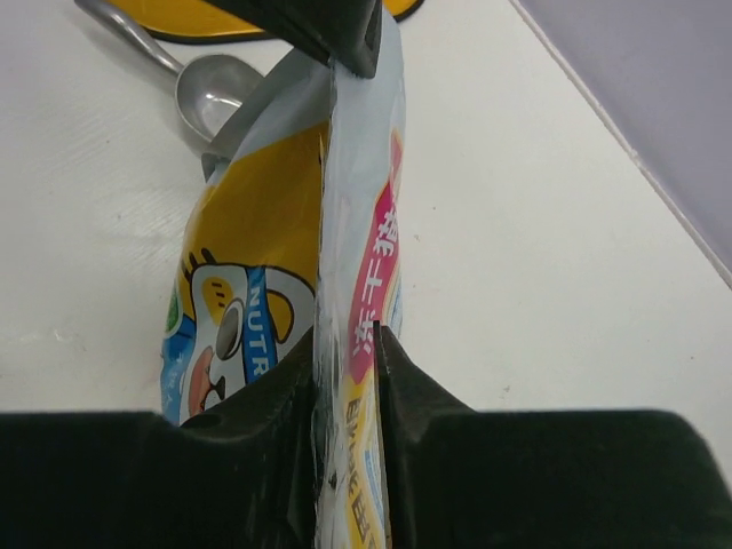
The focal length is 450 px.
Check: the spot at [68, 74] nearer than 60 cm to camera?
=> yes
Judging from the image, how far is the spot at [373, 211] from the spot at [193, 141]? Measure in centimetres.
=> 32
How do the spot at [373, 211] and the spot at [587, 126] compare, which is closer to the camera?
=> spot at [373, 211]
